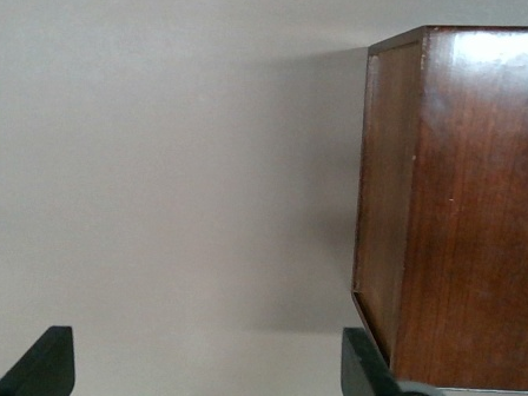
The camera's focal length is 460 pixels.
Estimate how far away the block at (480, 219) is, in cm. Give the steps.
Real size ≈ 34.1 cm
Edge pixels: (480, 27), (480, 388)
Size in pixels = 388 - 27 = 361 px
Depth = focal length * real size / size in pixels = 460 * 34.1 / 361 = 43.5 cm
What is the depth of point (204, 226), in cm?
64.9
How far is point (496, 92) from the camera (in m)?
0.392
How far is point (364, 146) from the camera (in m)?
0.597
